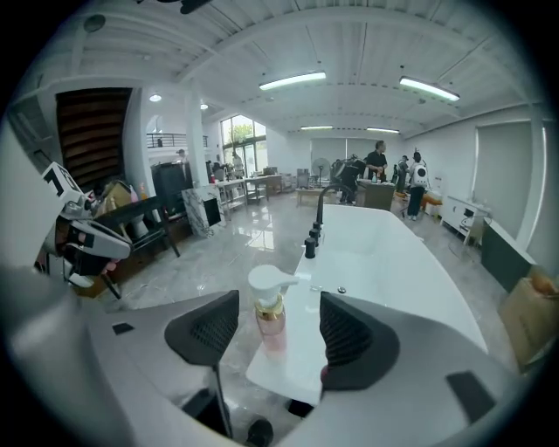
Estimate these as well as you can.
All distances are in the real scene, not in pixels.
Measured point to point, pixel [299, 114] and pixel [361, 196] are 3.89 meters apart.
Measured point to point, pixel [296, 114] and pixel [290, 216] are 3.94 meters apart.
Measured point to point, pixel [178, 261] and pixel [306, 260] are 1.80 meters apart.
For pixel [296, 114] versus pixel [290, 216], the deeper object is pixel [296, 114].
From the camera's viewpoint, the farther of pixel [299, 114] and pixel [306, 260] is pixel [299, 114].
Of pixel [178, 261] and pixel [361, 196], the one with the larger depth is pixel [361, 196].
